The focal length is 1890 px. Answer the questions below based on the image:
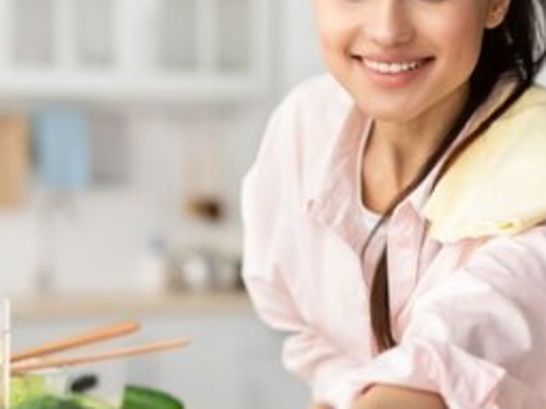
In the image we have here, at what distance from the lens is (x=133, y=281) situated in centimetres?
604

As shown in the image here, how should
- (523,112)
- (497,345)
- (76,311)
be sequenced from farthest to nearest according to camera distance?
1. (76,311)
2. (523,112)
3. (497,345)

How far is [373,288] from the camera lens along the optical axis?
206 cm

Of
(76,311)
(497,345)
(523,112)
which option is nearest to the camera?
(497,345)

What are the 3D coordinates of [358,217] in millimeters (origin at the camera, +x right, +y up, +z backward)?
(93, -14, -2081)

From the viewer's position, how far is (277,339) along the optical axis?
5728mm

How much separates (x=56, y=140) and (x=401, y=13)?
13.3 ft

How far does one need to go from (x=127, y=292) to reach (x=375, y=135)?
3932 millimetres

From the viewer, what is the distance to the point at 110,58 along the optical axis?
5728mm

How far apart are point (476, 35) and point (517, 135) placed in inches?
4.5

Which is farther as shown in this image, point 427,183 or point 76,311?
point 76,311

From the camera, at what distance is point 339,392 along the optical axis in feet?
4.74

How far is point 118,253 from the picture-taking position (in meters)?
6.02

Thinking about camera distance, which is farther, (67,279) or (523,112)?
(67,279)

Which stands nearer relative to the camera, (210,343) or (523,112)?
(523,112)

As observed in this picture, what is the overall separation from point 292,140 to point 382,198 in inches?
6.7

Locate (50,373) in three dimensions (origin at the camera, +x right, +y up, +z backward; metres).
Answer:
(-0.25, -0.19, -2.07)

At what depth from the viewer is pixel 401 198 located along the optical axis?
1964mm

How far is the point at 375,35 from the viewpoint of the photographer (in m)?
1.76

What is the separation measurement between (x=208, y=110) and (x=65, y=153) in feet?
2.20

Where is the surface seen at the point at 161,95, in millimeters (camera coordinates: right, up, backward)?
(-344, 338, -5831)

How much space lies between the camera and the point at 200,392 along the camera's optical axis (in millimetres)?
5514

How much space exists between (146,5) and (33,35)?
386mm
